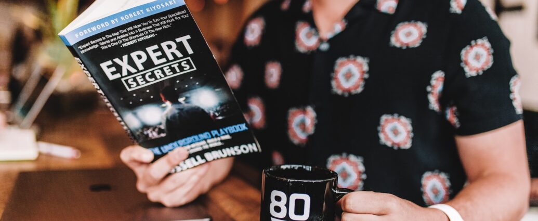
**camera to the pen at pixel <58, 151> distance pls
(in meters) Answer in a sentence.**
The pen at pixel <58, 151> lies at roughly 1.206 m from the camera.

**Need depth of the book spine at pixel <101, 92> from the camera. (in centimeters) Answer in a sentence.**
Seen from the camera, the book spine at pixel <101, 92> lies at a depth of 77.6 cm.

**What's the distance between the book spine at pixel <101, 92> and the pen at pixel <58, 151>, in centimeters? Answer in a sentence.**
The Euclidean distance from the book spine at pixel <101, 92> to the pen at pixel <58, 151> measures 49.4 cm.

